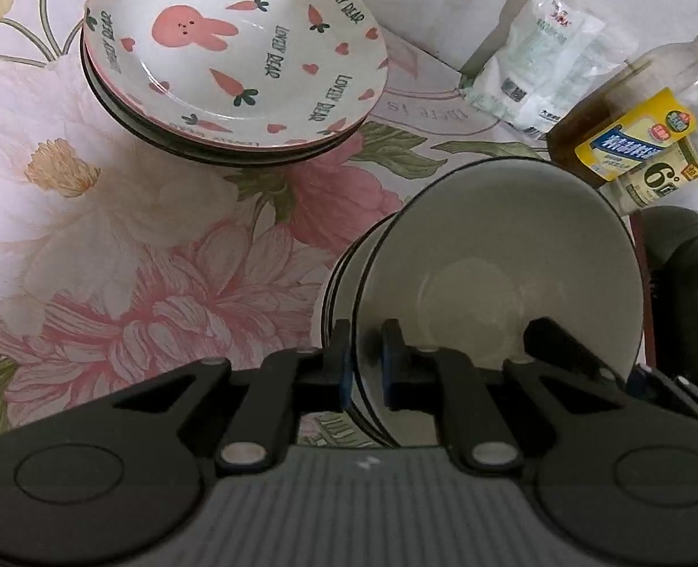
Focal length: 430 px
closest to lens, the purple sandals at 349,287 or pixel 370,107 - Not visible
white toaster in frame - No
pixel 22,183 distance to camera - 18 centimeters
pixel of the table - 75,232
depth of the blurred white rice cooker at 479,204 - No blurred white rice cooker visible
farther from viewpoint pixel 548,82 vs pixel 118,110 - Pixel 548,82
